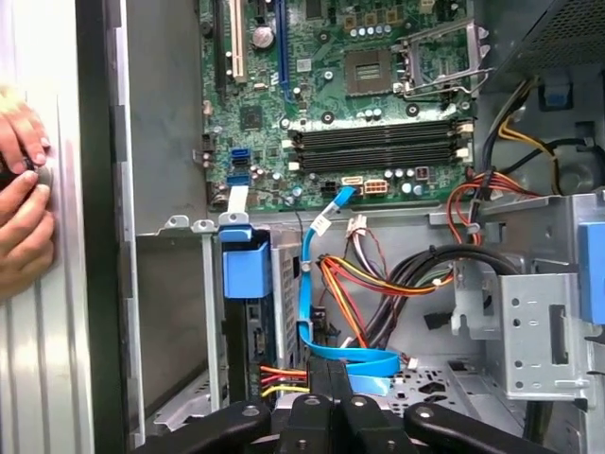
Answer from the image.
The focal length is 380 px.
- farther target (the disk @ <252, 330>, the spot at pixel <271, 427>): disk @ <252, 330>
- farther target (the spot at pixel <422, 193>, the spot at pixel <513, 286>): spot at pixel <422, 193>
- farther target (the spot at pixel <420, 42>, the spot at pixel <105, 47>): spot at pixel <420, 42>
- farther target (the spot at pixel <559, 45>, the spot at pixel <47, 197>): spot at pixel <47, 197>
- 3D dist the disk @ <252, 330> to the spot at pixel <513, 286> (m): 0.138
